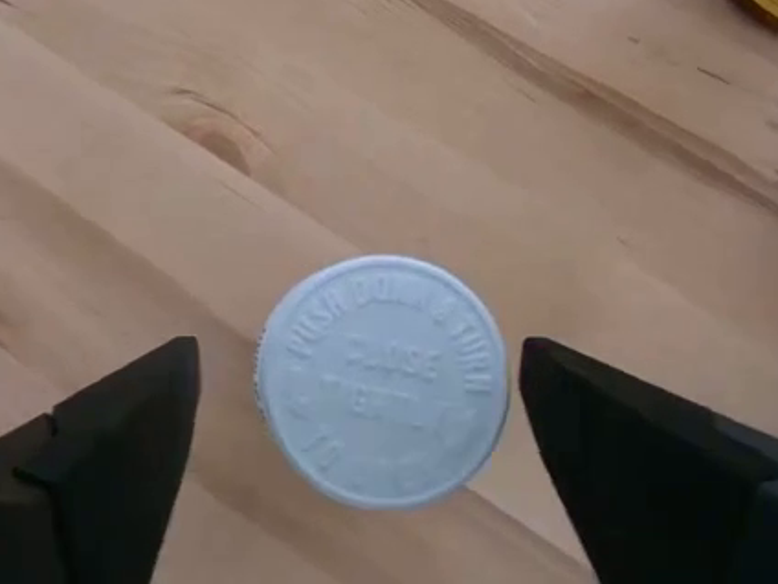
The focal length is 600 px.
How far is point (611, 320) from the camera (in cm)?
19.7
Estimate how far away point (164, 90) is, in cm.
20.8
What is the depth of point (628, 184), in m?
0.20
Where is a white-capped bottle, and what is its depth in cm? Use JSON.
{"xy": [382, 381], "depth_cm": 10.0}
